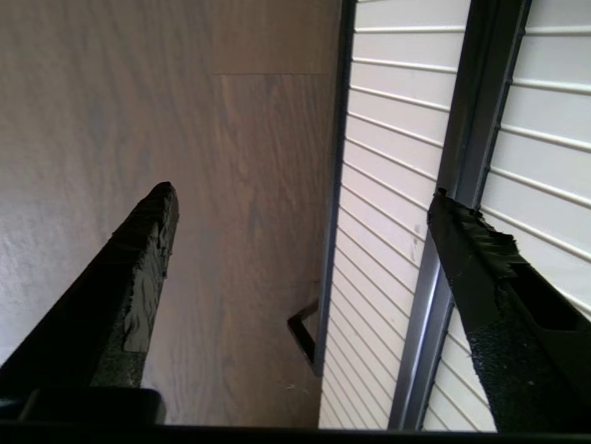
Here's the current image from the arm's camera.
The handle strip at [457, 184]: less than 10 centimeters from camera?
no

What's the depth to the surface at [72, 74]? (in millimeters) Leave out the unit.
347

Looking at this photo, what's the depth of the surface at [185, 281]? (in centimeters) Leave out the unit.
47.4

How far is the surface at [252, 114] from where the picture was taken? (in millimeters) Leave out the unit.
425

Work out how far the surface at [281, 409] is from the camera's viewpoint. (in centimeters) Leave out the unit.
63.5

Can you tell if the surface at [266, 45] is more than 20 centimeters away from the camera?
yes

